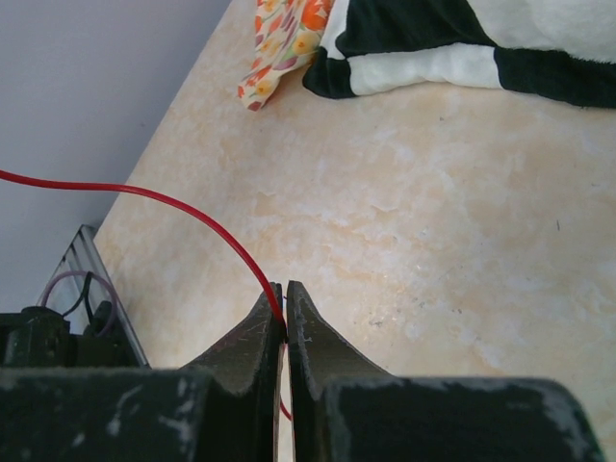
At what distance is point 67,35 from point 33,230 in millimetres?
324

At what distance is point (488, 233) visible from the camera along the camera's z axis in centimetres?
30.0

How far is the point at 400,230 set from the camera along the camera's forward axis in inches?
13.54

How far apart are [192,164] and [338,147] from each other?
24.8 centimetres

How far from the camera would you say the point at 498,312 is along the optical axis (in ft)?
0.918

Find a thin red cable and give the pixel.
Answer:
[130, 189]

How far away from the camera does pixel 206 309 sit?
18.21 inches

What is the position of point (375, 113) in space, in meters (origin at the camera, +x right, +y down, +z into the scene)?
(0.064, -0.112, 0.397)

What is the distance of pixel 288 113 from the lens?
477mm

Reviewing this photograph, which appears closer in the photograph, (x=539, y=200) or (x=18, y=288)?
(x=539, y=200)

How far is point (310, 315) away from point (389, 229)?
0.250 meters

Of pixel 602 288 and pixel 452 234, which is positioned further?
pixel 452 234

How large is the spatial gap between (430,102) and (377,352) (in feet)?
0.708

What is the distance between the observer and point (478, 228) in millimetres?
305

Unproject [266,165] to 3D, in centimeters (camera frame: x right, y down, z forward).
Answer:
(-4.8, -7.5, 47.4)

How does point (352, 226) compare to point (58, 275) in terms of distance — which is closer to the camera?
point (352, 226)

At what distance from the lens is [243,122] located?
1.727 ft

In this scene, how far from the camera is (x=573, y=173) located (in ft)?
0.910
